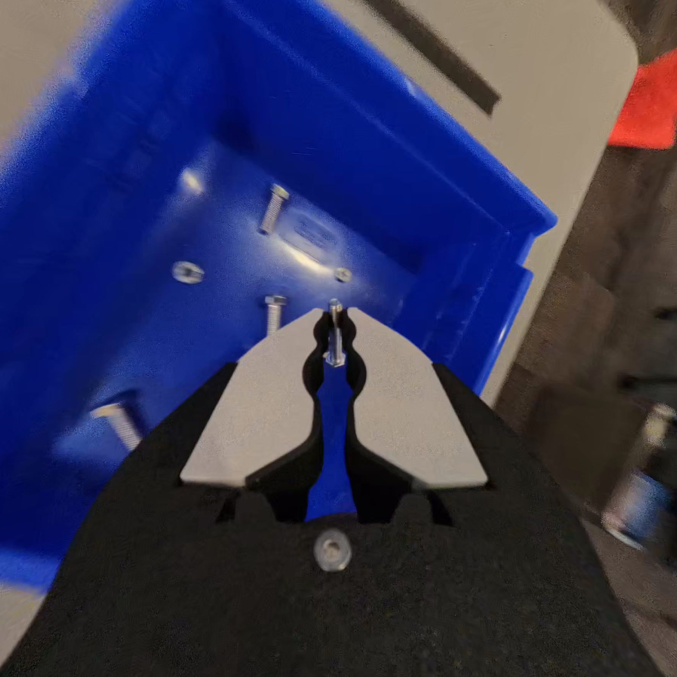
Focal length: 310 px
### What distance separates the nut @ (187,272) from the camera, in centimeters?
20.4 centimeters.

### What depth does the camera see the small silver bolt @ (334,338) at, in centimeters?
The camera is 13.1 centimeters from the small silver bolt @ (334,338).

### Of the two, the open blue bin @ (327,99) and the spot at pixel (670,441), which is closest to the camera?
It looks like the open blue bin @ (327,99) is nearer.

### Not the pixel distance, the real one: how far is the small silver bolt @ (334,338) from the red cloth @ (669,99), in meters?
Best guess: 1.742 meters.

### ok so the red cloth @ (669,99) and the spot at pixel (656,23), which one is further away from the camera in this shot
It's the spot at pixel (656,23).

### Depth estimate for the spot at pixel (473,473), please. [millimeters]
Approximately 65 millimeters.

